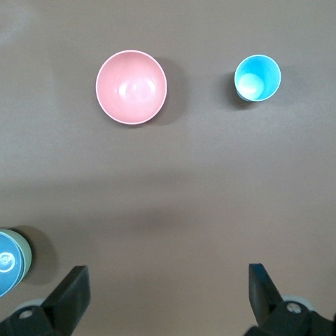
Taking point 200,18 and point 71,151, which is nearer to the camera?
point 200,18

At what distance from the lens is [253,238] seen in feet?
1.82

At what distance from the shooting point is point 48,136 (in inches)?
23.68

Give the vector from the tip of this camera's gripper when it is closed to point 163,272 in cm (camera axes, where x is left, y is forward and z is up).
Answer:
(1.1, 43.1, -17.0)

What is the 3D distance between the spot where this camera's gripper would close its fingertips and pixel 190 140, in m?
0.41

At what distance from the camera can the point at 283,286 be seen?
1.825 feet

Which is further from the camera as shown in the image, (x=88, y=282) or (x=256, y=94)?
(x=256, y=94)

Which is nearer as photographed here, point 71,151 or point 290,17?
point 290,17

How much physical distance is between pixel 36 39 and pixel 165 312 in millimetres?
651

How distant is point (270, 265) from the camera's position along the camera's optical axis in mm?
556

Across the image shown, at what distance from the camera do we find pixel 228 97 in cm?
53.3

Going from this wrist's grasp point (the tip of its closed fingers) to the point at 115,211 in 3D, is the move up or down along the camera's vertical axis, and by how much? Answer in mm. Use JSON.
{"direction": "down", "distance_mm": 34}

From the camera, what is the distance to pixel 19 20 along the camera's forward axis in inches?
22.92

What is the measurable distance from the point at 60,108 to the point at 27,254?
12.55 inches

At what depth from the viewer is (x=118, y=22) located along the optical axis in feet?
1.81

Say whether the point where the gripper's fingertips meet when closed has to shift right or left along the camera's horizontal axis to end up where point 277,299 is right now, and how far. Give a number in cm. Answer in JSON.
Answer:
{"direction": "right", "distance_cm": 4.5}

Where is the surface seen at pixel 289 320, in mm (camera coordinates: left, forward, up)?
(-44, 94, -55)

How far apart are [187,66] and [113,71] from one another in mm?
145

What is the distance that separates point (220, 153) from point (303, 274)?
31.0cm

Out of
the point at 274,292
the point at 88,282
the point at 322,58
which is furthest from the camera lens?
the point at 322,58

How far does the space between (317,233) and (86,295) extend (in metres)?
0.53

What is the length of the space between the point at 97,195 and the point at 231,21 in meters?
0.45

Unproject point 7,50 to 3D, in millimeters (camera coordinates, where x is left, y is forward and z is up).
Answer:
(338, 594, 249)

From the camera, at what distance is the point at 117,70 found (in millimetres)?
528

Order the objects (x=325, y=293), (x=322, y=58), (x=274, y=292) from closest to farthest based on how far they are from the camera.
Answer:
(x=274, y=292) < (x=322, y=58) < (x=325, y=293)

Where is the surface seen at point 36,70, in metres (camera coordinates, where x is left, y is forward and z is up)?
(0.277, 0.589, 0.206)

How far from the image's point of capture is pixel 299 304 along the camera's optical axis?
10.1 centimetres
